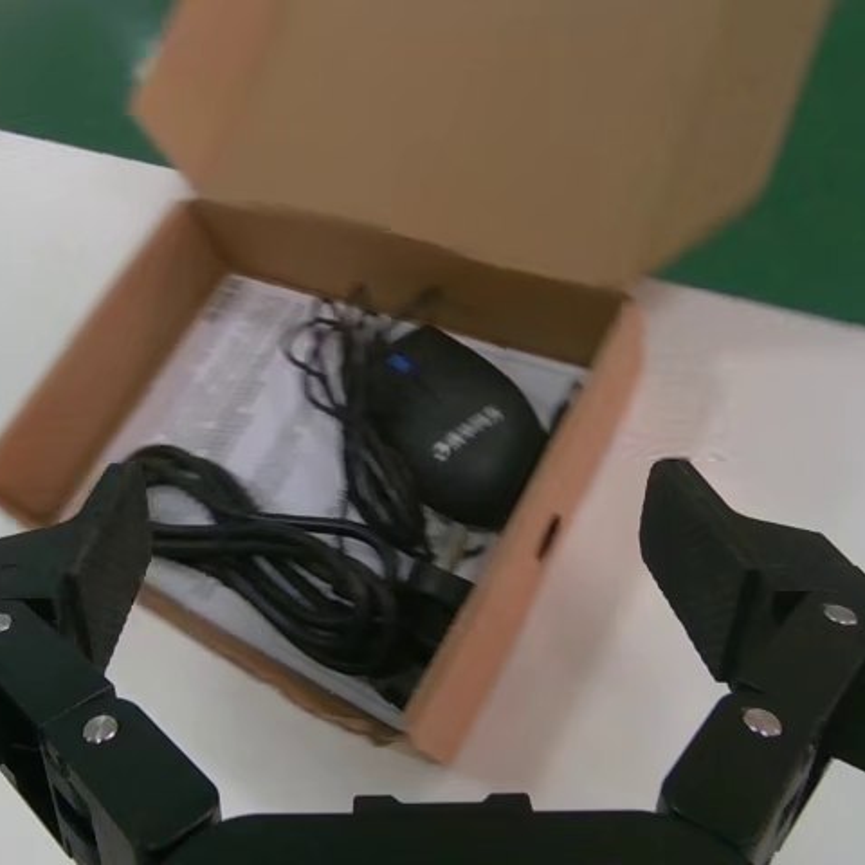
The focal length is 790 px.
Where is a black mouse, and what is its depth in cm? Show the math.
Position in the image: (456, 418)
Endpoints: (415, 480), (492, 364)
Size in pixels = √((492 - 415)² + (480 - 364)²) = 139 px
True size ≈ 5.6 cm
Distance from the camera = focal length · true size / size in pixels = 790 · 5.6 / 139 = 31.8 cm
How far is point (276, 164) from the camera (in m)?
0.367
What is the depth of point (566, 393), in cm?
32.4
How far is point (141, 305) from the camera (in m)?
0.383
